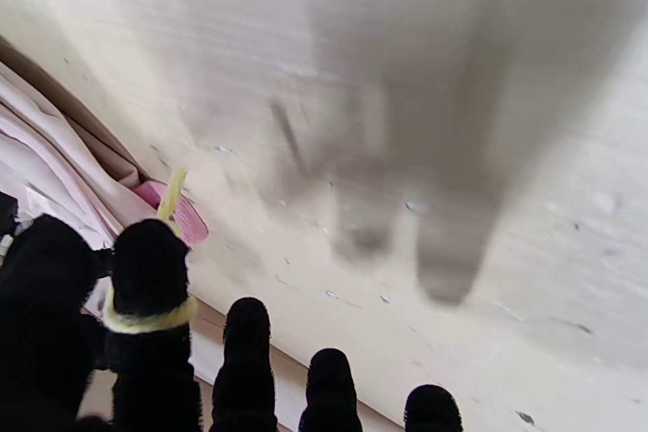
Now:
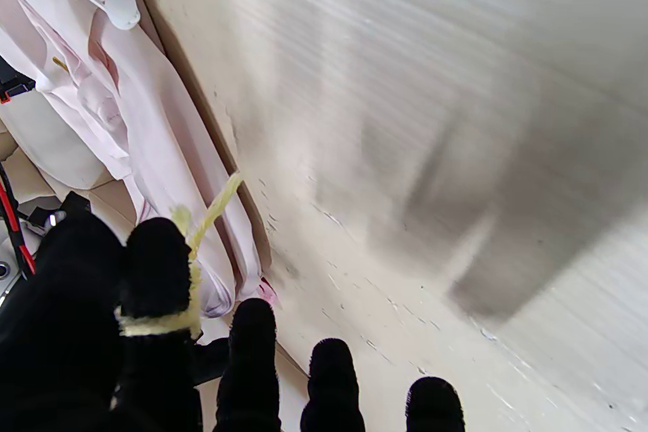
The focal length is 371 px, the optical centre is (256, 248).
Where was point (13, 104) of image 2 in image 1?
out of view
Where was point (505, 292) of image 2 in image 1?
[404, 129]
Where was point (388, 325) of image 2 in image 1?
[333, 261]
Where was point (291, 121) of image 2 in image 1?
[126, 41]
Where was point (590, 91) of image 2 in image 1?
out of view
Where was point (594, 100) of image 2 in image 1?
out of view
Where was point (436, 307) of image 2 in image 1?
[357, 203]
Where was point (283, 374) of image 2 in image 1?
[282, 375]
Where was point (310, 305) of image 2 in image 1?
[268, 281]
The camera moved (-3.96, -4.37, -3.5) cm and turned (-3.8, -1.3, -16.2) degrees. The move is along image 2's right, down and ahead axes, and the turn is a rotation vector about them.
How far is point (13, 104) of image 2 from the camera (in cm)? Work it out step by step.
In image 1: out of view, so can't triangulate
Depth by eye: about 85.4 cm
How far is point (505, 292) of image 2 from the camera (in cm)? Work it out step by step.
In image 1: (404, 129)
Lens distortion: small
With the camera's turn undone = (404, 129) rotated by (3.8, 1.3, 16.2) degrees = (449, 149)
Shift in y = 149 - 292 = -143 px
Pixels from centre = 149 - 248 = -99 px
Depth = (focal length * move down - pixels from centre * move ahead) / shift = (371 * (-4.37) - (-99) * (-3.5)) / (-143) = (-1621.27 - 346.5) / (-143) = -1967.77 / (-143) = 13.8 cm
